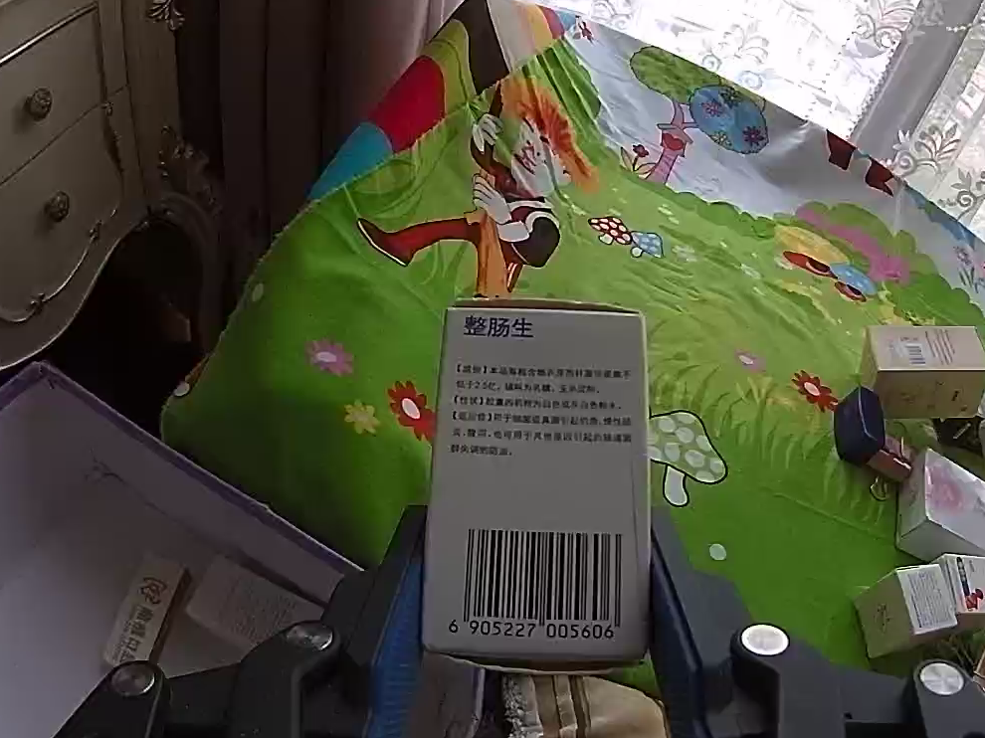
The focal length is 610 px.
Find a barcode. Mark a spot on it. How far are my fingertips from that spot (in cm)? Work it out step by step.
Where the fingertips would meet: at (531, 520), depth ≈ 13.1 cm
Barcode: at (543, 577), depth ≈ 9.8 cm
Ahead = object depth - fingertip depth = 9.8 - 13.1 = -3.3 cm
Right of the fingertips ≈ 0.2 cm
Down from the fingertips ≈ 0.2 cm
Distance = sqrt(ahead^2 + right^2 + down^2) = sqrt((-3.3)^2 + 0.2^2 + 0.2^2) = 3.3 cm
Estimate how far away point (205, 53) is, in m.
0.536
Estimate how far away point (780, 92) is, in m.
0.684
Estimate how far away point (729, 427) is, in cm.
37.0
